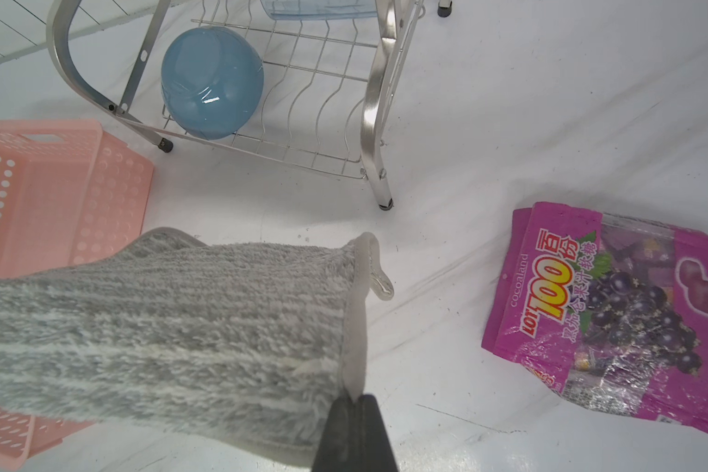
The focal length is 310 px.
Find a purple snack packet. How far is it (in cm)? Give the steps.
Location: (633, 315)
Opposite edges: (610, 412), (652, 222)
Size in the image = √((652 − 610)² + (412 − 222)²) = 195 px
True size ≈ 14.0 cm
Distance = focal length × true size ÷ size in the image = 310 × 14.0 ÷ 195 = 22.3 cm
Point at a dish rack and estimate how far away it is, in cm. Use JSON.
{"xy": [334, 63], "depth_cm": 39.2}
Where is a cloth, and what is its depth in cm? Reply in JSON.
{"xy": [183, 335], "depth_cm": 11.3}
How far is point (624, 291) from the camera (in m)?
0.231
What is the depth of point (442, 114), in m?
0.352
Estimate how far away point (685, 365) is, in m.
0.216
